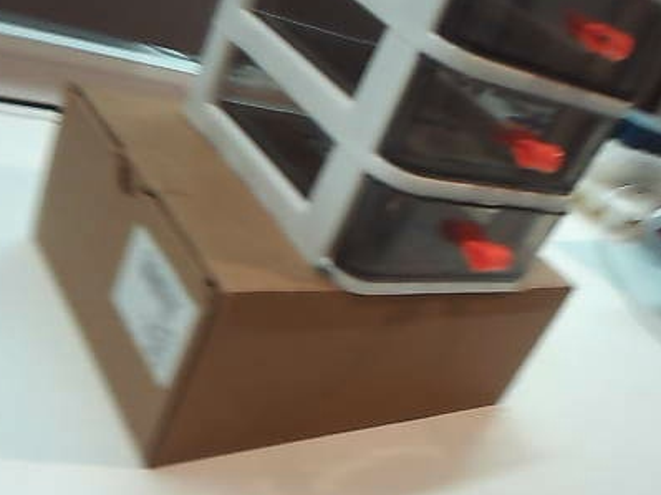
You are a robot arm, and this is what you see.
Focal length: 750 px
<question>Estimate how far from the lens pixel (630, 189) is.</question>
<answer>0.951m.</answer>
<question>Let me check the distance from pixel (330, 30) to pixel (630, 189).</question>
<answer>Close to 0.723m.</answer>
<question>Depth of pixel (610, 464) from the viewer?</question>
<answer>Around 0.457m.</answer>
<question>Estimate the distance between the camera and pixel (108, 194).</question>
<answer>Looks like 0.348m.</answer>
<question>Depth estimate for pixel (525, 148), please.</question>
<answer>0.332m.</answer>
<question>Which is farther out, pixel (211, 346) or pixel (330, 30)?</question>
<answer>Probably pixel (330, 30).</answer>
<question>What is the depth value of pixel (250, 474)?</question>
<answer>Close to 0.334m.</answer>
